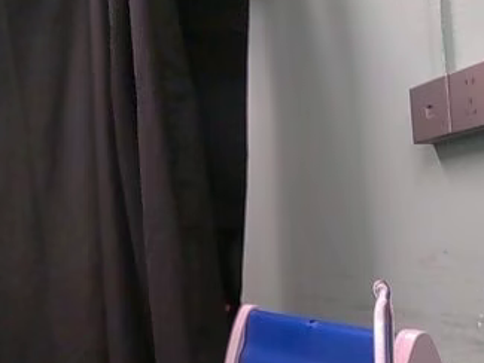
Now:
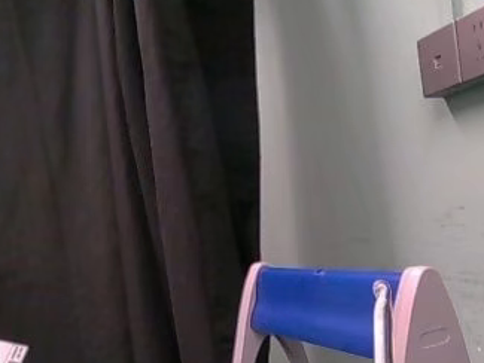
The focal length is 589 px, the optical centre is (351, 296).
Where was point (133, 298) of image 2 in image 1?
[113, 323]
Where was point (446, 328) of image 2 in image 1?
out of view
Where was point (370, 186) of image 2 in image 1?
[355, 223]
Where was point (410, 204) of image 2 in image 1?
[394, 244]
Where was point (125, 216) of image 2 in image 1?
[110, 241]
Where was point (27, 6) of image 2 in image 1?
[21, 26]
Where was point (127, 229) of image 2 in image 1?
[111, 254]
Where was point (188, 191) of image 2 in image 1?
[176, 221]
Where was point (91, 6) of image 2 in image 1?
[86, 30]
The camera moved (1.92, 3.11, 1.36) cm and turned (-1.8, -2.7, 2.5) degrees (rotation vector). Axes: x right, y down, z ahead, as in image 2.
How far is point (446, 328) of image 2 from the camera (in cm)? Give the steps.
In image 1: out of view, so can't triangulate
Depth by eye ≈ 43.7 cm
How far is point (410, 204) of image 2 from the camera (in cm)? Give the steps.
In image 1: (394, 244)
Lens distortion: small
With the camera's turn undone = (394, 244) rotated by (1.8, 2.7, -2.5) degrees = (419, 223)
Disparity in y = 223 - 204 = 19 px
Pixels from centre = 223 - 296 = -73 px
Depth = (focal length × move down - pixels from centre × move ahead) / disparity = (589 × 3.11 - (-73) × 1.36) / 19 = (1831.79 - (-99.28)) / 19 = 1931.07 / 19 = 101.6 cm
